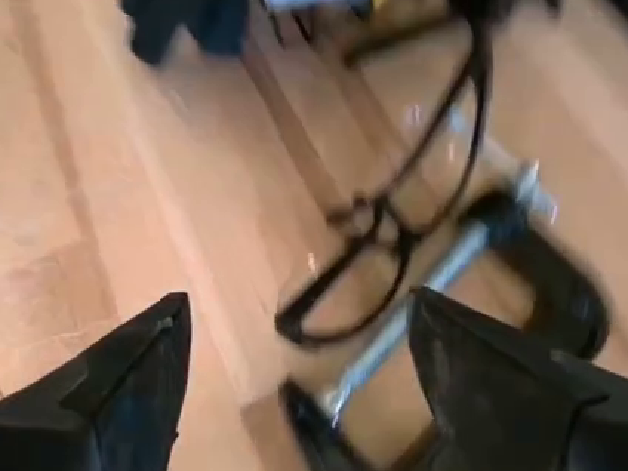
- Next: pixel 332,168 or pixel 492,442, which is closer to the camera?
1: pixel 492,442
2: pixel 332,168
- 1
- Could you estimate how far the C-clamp at 559,292 is from the camera?
1: 12.3 centimetres
2: 22.2 centimetres
- 2
- depth of pixel 45,425
1: 7.6 centimetres
2: 4.3 centimetres
- 2
- Which object has the greater depth, pixel 353,46 or pixel 237,459?
1: pixel 237,459
2: pixel 353,46
- 2
- distance from camera to pixel 211,240?
1: 23.8 centimetres
2: 47.3 centimetres
- 1
- Along the viewing direction, how far away is pixel 405,301?
1: 22.8 centimetres
2: 8.6 centimetres
3: 37.1 centimetres
4: 14.0 centimetres
- 1
